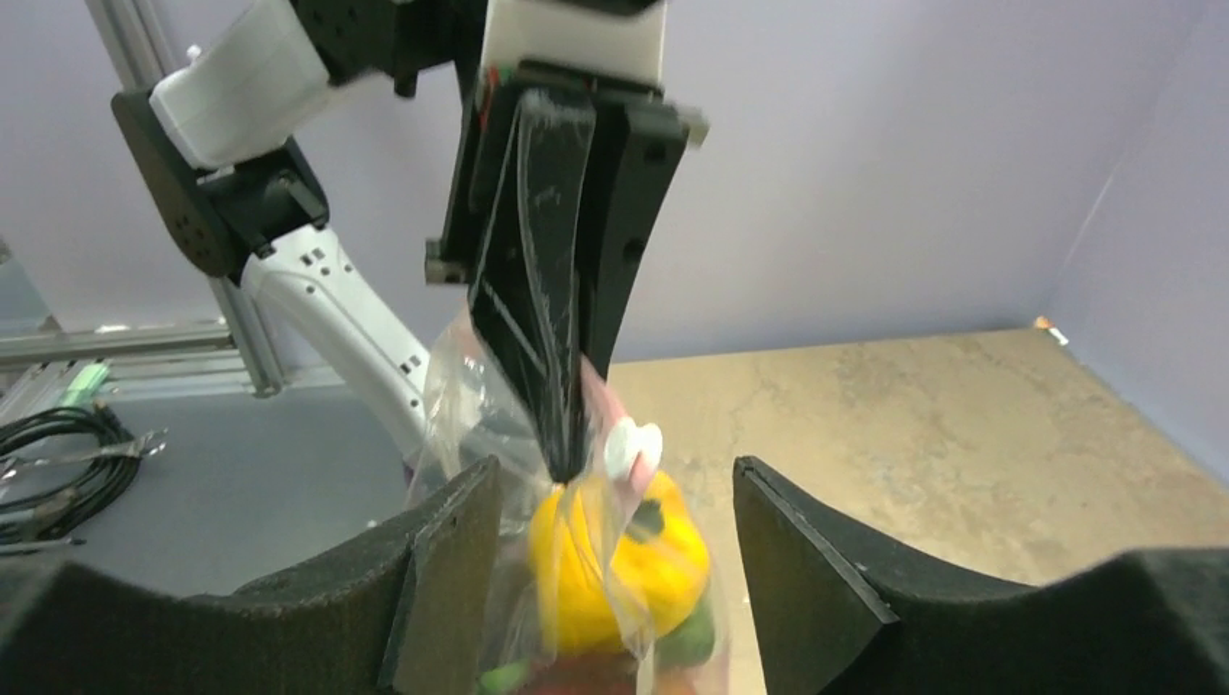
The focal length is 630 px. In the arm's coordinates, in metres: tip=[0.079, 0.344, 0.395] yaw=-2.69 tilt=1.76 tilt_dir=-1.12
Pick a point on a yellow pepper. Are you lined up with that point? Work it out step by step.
Yellow pepper: pixel (658, 563)
Spot straight below the gripper: (618, 472)
Offset right in the image ≈ 0.017 m
Offset up in the image ≈ 0.053 m (measured parallel to the ground, though from here the point appears below the landing spot)
Image right, in the arm's axes = (cos(yaw), sin(yaw)) = (cos(-2.69), sin(-2.69)) = (-0.900, -0.436)
Image up, in the arm's axes = (-sin(yaw), cos(yaw)) = (0.436, -0.900)
Move = offset right × image right + offset up × image up = 0.017 × (-0.900, -0.436) + 0.053 × (0.436, -0.900) = (0.008, -0.055) m
New position = tip + move = (0.079, 0.344) + (0.008, -0.055) = (0.087, 0.289) m
Distance to move = √(0.008² + (-0.055)²) = 0.056 m
Lined up (within 0.02 m)? 0.056 ≥ 0.02, so no
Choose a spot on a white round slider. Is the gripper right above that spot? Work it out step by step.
White round slider: pixel (634, 440)
Spot straight below the gripper: (618, 472)
Offset right in the image ≈ 0.003 m
Offset up in the image ≈ 0.006 m
Image right, in the arm's axes = (cos(yaw), sin(yaw)) = (cos(-2.69), sin(-2.69)) = (-0.900, -0.436)
Image up, in the arm's axes = (-sin(yaw), cos(yaw)) = (0.436, -0.900)
Move = offset right × image right + offset up × image up = 0.003 × (-0.900, -0.436) + 0.006 × (0.436, -0.900) = (0.000, -0.007) m
New position = tip + move = (0.079, 0.344) + (0.000, -0.007) = (0.079, 0.337) m
Distance to move = √(0.000² + (-0.007)²) = 0.007 m
Lined up (within 0.02 m)? 0.007 < 0.02, so yes
